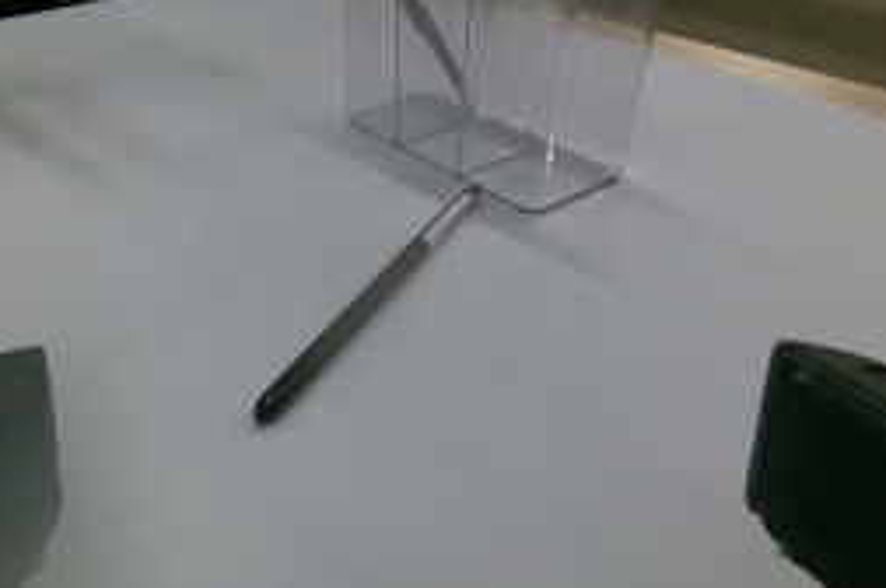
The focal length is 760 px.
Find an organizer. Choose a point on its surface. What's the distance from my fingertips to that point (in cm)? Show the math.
Where the fingertips would meet: at (395, 372), depth ≈ 11.2 cm
Organizer: at (499, 15), depth ≈ 27.0 cm
Ahead = object depth - fingertip depth = 27.0 - 11.2 = 15.8 cm
Right of the fingertips ≈ 4.9 cm
Down from the fingertips ≈ -11.7 cm
Total distance = √(ahead² + right² + down²) = √(15.8² + 4.9² + (-11.7)²) = 20.3 cm
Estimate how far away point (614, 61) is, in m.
0.28
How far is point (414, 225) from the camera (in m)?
0.30
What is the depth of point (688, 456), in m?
0.20
